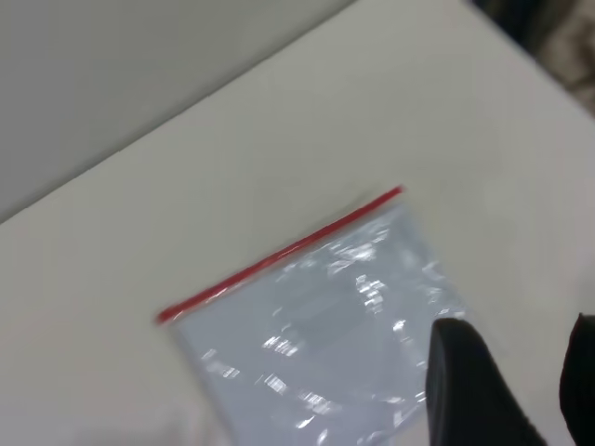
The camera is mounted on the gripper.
range to the bag at pixel (316,344) = 23.9 in
the red zipper at pixel (280,253) to the spot at (189,257) straight line = 3.9 in
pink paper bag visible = No
